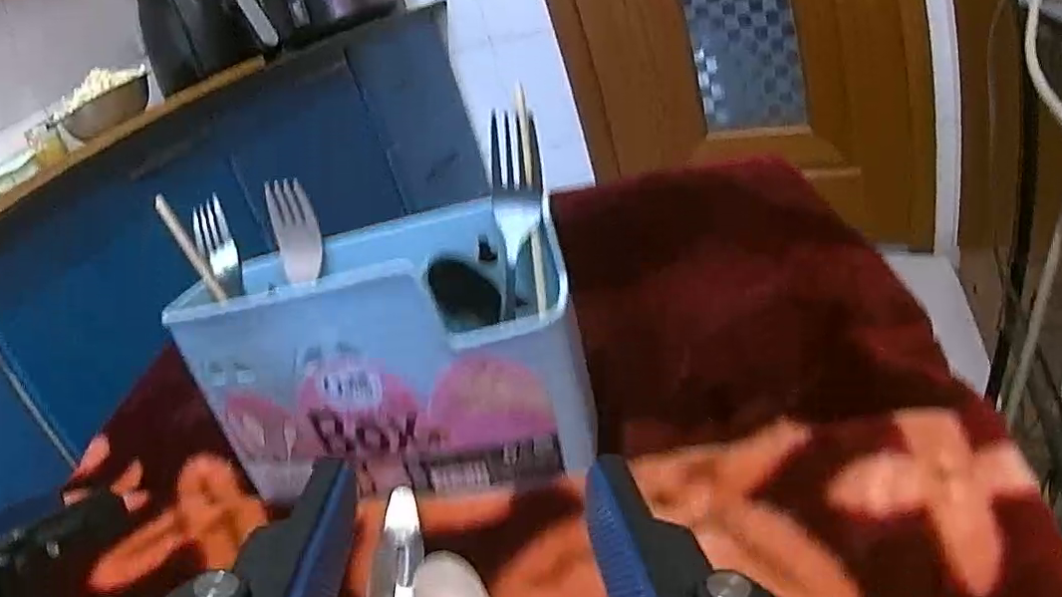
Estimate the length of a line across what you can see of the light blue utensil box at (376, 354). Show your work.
True span ~ 12.4 cm
Edges: (350, 233), (404, 482)
Span in the image = sqrt((404 - 350)**2 + (482 - 233)**2) = 255 px
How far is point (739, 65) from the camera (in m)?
1.184
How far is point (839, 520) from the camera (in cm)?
18.7
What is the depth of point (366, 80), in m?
1.174
